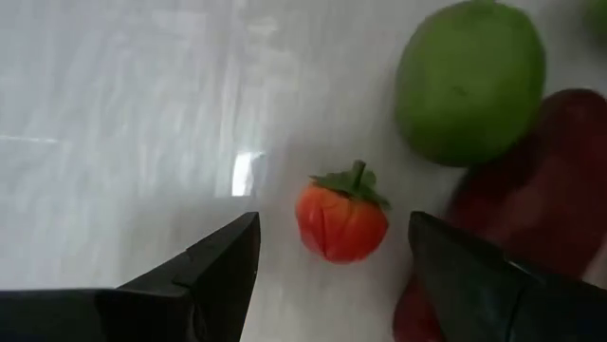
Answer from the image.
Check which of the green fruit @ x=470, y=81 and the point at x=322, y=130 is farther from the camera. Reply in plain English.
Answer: Looks like the point at x=322, y=130.
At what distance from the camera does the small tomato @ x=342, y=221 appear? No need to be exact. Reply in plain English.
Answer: Its depth is about 0.10 m.
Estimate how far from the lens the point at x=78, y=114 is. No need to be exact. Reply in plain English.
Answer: It's 0.12 m away.
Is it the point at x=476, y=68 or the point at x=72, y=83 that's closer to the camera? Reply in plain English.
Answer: Pretty sure it's the point at x=476, y=68.
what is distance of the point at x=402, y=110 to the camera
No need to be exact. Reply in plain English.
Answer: Maybe 0.10 m.
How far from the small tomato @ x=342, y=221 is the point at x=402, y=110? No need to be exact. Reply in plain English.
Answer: Around 0.04 m, point to point.
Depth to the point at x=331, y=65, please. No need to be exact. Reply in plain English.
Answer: That's 0.13 m.
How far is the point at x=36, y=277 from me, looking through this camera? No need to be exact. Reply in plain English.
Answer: Roughly 0.12 m.
